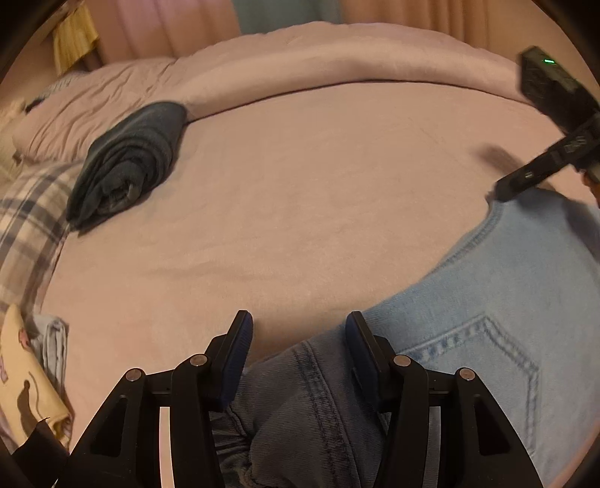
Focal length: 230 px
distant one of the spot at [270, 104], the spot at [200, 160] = the spot at [270, 104]
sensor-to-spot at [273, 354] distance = 12 centimeters
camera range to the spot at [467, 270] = 12 centimeters
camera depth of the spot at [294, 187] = 19 centimeters
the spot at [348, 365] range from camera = 10 centimeters
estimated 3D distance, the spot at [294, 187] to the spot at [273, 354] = 14 centimeters
